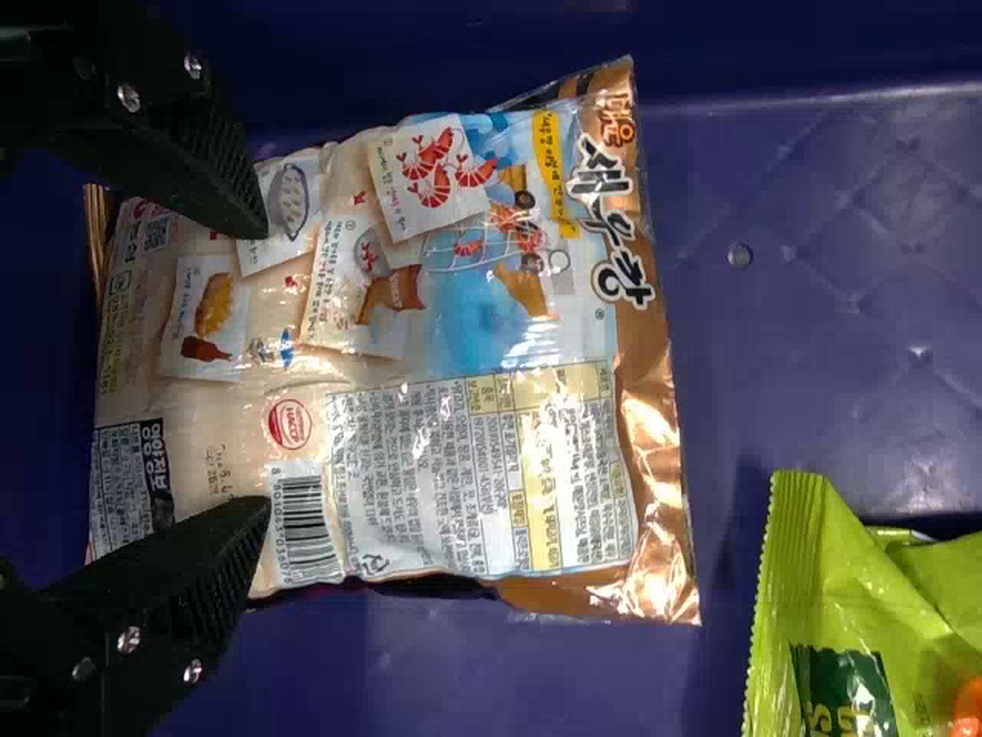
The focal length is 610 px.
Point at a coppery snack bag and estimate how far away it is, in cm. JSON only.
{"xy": [431, 367], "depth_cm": 15.2}
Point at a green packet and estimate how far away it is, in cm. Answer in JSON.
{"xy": [867, 614], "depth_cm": 15.7}
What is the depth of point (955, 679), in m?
0.150
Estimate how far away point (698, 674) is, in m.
0.194
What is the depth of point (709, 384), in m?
0.202
